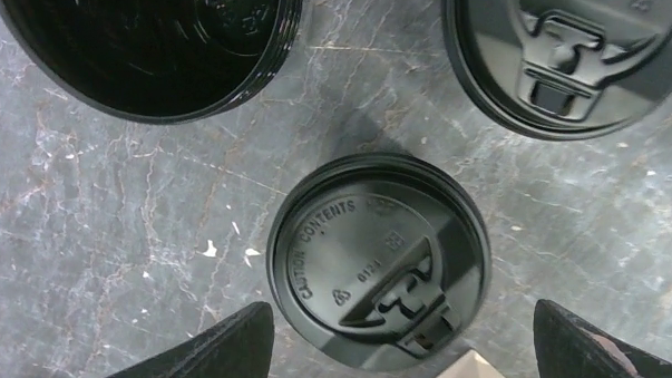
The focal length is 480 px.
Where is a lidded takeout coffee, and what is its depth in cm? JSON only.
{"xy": [377, 273], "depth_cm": 18.3}
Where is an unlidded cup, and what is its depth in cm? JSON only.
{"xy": [144, 38], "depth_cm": 18.5}
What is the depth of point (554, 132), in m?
0.169
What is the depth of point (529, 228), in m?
0.283
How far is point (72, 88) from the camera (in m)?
0.150
